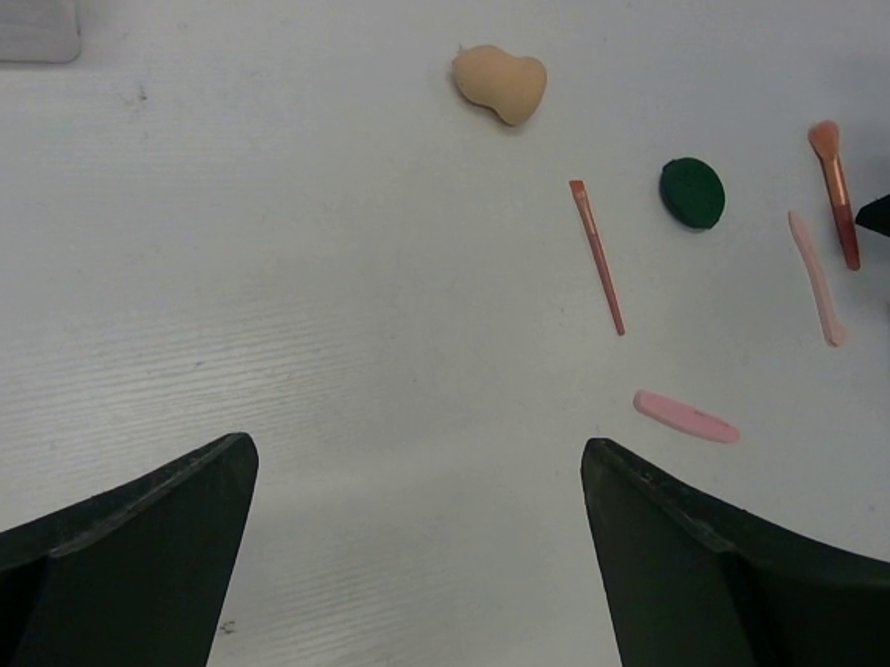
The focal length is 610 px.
After a quarter turn clockwise of the image, which of the beige sponge or the dark-green round compact lies closer to the right edge? the beige sponge
From which side of the photo should a sideways-moving cover start so that the beige sponge stays visible longer than the dark-green round compact, left or right? right
From this camera angle, which side of the beige sponge should you search to find the dark-green round compact: left or right? right
